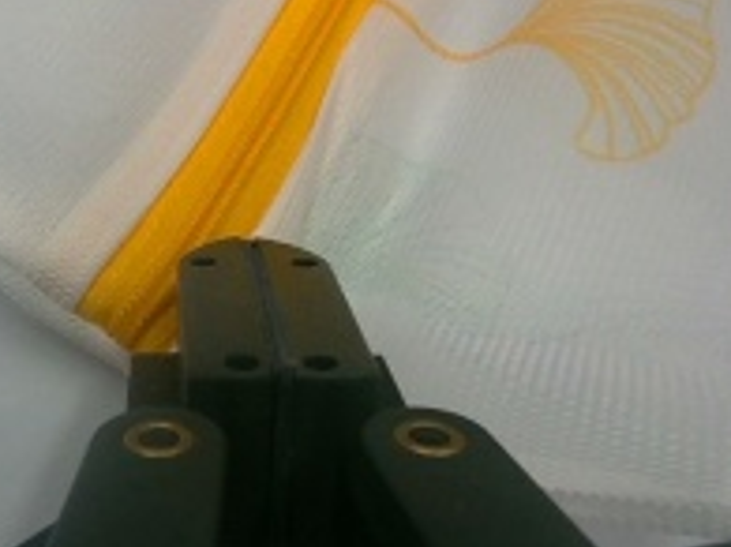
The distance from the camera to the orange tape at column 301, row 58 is 14.0 centimeters.
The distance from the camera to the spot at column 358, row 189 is 12.2 centimeters.
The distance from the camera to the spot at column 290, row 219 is 11.6 centimeters.
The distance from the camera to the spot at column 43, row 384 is 10.3 centimeters.
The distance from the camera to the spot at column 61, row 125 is 11.8 centimeters.
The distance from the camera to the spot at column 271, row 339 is 8.3 centimeters.
